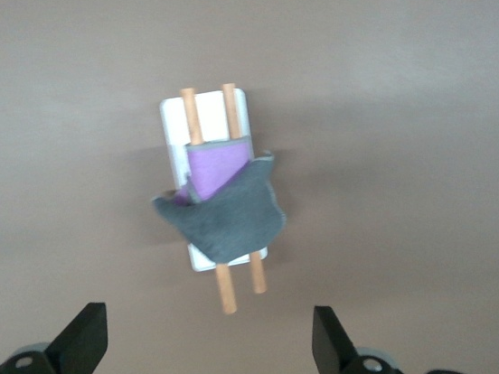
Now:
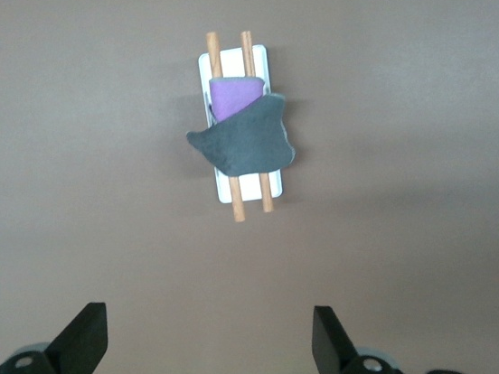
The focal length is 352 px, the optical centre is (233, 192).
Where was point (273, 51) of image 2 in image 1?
[251, 95]
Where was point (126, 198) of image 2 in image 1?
[76, 273]
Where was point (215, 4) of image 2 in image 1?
[180, 37]
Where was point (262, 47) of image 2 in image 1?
[241, 91]
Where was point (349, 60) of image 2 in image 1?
[337, 104]
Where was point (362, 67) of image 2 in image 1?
[350, 112]
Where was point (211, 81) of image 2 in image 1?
[189, 148]
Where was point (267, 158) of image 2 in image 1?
[258, 234]
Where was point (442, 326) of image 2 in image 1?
out of view
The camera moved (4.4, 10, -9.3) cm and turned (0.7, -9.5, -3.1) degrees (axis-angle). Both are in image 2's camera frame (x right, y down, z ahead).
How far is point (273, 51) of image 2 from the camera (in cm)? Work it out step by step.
Same point in image 1: (251, 95)
Lens distortion: small
Corrected for the turn = (251, 95) rotated by (-0.7, 9.5, 3.1) degrees = (316, 100)
Disparity in y = 100 − 51 = 49 px
Pixels from centre = 100 − 192 = -92 px
Depth = (focal length × move down − pixels from centre × move ahead) ÷ disparity = (352 × 10 − (-92) × (-9.3)) ÷ 49 = (3520 − 855.6) ÷ 49 = 2664.4 ÷ 49 = 54.4 cm
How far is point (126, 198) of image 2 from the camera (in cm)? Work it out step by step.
Same point in image 1: (76, 273)
Lens distortion: small
Corrected for the turn = (76, 273) rotated by (-0.7, 9.5, 3.1) degrees = (137, 266)
Disparity in y = 266 − 198 = 68 px
Pixels from centre = 266 − 192 = 74 px
Depth = (focal length × move down − pixels from centre × move ahead) ÷ disparity = (352 × 10 − 74 × (-9.3)) ÷ 68 = (3520 − (-688.2)) ÷ 68 = 4208.2 ÷ 68 = 61.9 cm
